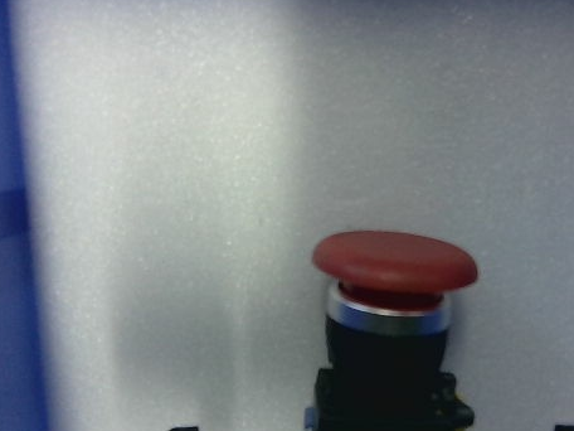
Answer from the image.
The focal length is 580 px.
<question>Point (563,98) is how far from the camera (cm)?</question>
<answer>Depth: 14.7 cm.</answer>
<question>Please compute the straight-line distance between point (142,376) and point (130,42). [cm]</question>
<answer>approx 8.9 cm</answer>
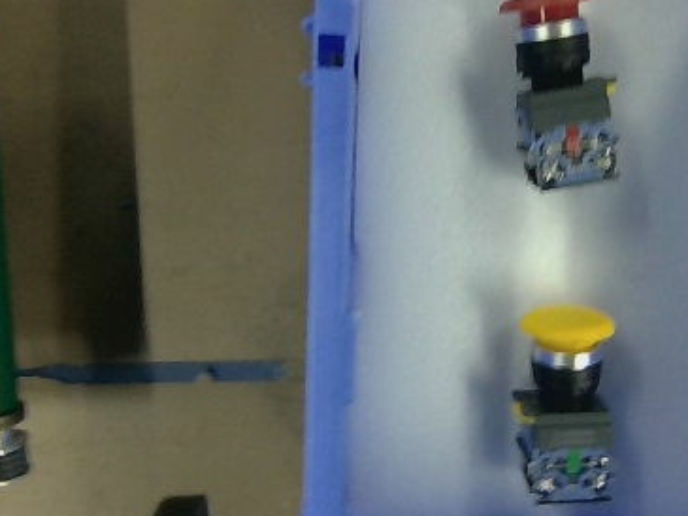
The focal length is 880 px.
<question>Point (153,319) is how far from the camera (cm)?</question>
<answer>Depth: 41.8 cm.</answer>
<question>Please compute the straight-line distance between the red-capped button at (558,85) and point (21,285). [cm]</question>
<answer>approx 25.7 cm</answer>
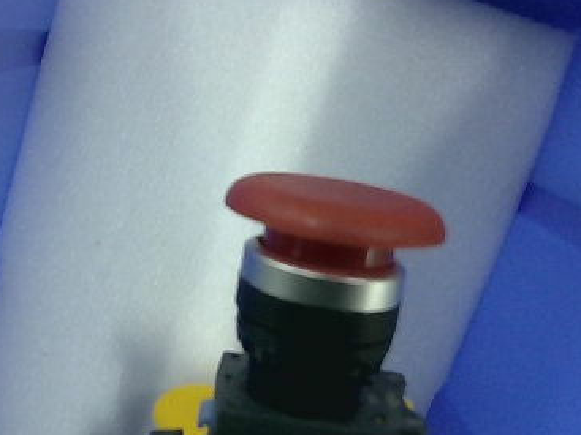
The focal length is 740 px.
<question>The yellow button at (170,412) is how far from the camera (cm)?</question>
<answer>Depth: 26.1 cm.</answer>
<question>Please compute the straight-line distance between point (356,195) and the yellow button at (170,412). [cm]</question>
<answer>approx 14.6 cm</answer>
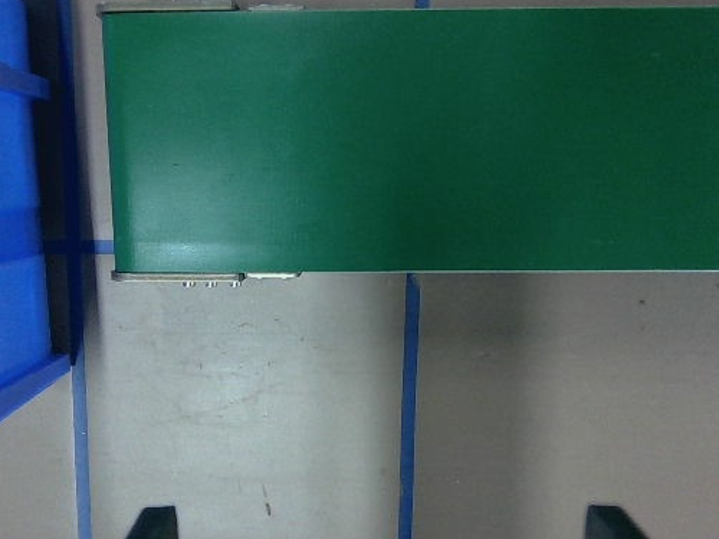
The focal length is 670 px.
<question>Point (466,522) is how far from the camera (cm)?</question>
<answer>Depth: 49.6 cm.</answer>
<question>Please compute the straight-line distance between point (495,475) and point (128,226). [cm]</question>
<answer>approx 31.1 cm</answer>
